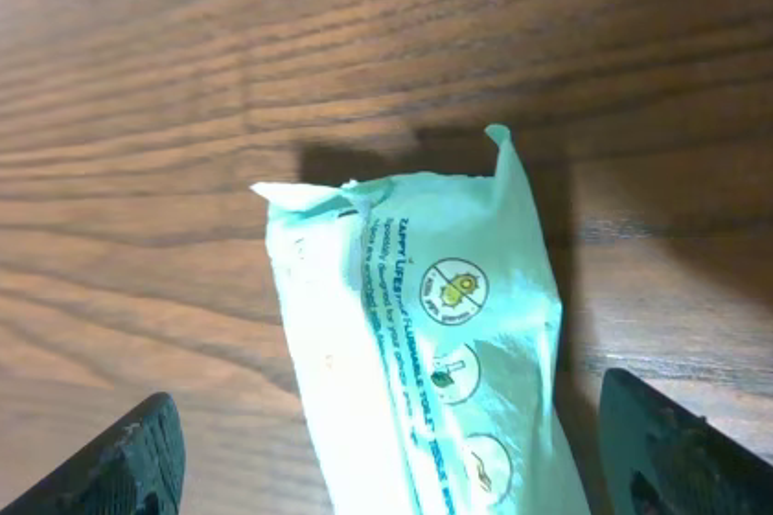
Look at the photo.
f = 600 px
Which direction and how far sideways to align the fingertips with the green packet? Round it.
right: 1 cm
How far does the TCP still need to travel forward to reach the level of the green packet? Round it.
3 cm
